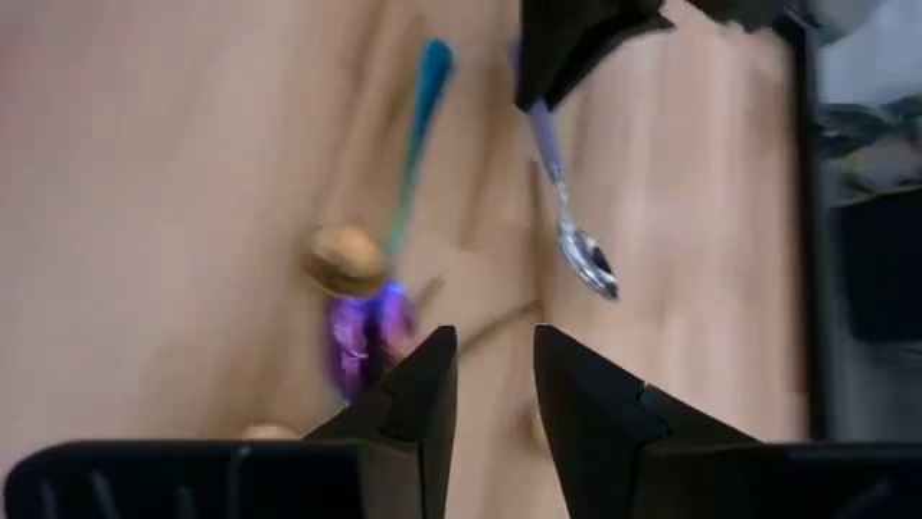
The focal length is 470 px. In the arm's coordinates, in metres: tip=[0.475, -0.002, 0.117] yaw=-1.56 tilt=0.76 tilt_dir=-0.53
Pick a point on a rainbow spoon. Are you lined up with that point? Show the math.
Rainbow spoon: pixel (409, 159)
Spot straight below the gripper: (377, 366)
Gap right in the image ≈ 0.017 m
Gap up in the image ≈ 0.108 m
Image right, in the arm's axes = (cos(yaw), sin(yaw)) = (cos(-1.56), sin(-1.56)) = (0.011, -1.000)
Image up, in the arm's axes = (-sin(yaw), cos(yaw)) = (1.000, 0.011)
Move = gap right * image right + gap up * image up = 0.017 * (0.011, -1.000) + 0.108 * (1.000, 0.011) = (0.108, -0.016) m
Goal = tip + move = (0.475, -0.002) + (0.108, -0.016) = (0.583, -0.018) m
Length of the move = sqrt(0.108^2 + (-0.016)^2) = 0.109 m
Lined up (within 0.02 m)? 0.109 >= 0.02, so no
